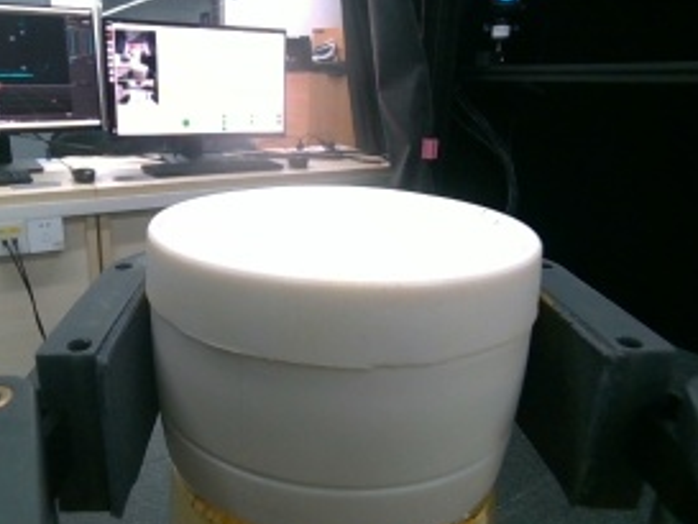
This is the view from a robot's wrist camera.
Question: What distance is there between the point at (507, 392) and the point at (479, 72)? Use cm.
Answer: about 150.8 cm

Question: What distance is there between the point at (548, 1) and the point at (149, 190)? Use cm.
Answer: about 108.9 cm

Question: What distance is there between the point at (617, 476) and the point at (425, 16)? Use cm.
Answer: about 150.8 cm

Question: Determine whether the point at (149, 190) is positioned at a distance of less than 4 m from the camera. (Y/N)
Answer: Y

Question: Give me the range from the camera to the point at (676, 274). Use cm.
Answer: about 129.9 cm

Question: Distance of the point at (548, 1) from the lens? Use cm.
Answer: about 137.3 cm

